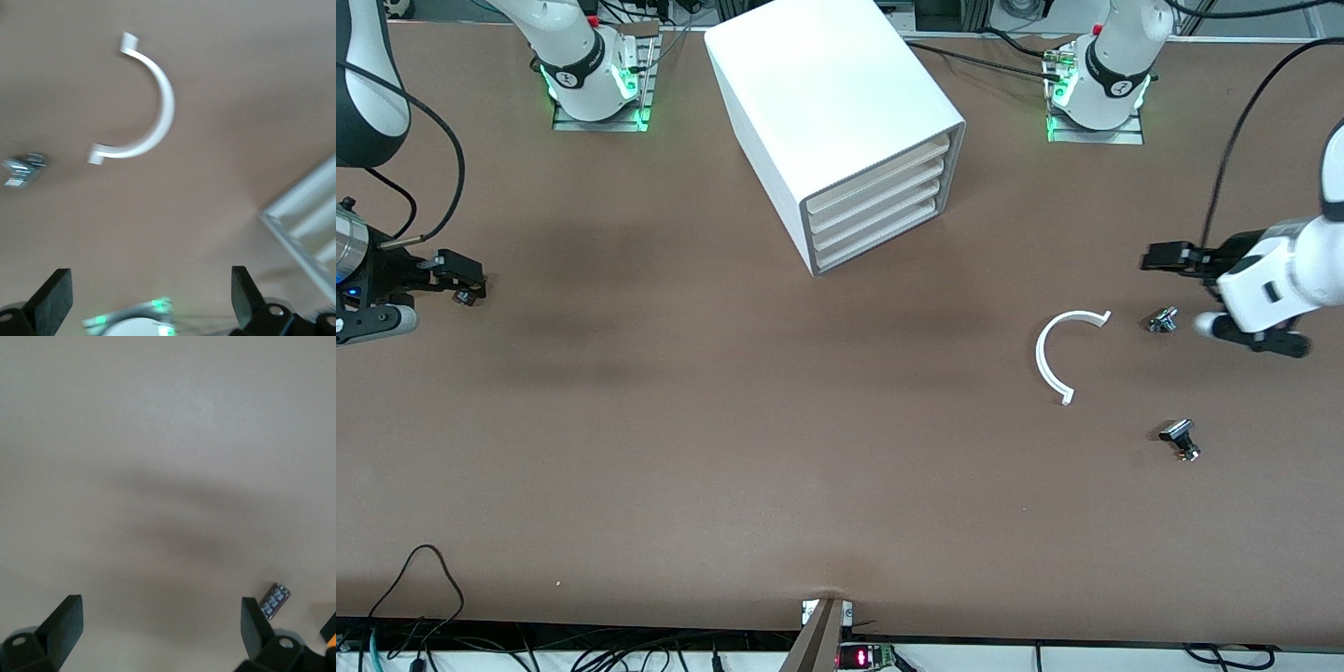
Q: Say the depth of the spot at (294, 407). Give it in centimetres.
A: 42.1 centimetres
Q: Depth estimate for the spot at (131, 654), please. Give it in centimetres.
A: 55.0 centimetres
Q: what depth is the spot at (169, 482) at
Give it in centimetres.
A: 46.7 centimetres
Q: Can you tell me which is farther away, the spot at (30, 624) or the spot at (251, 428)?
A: the spot at (30, 624)
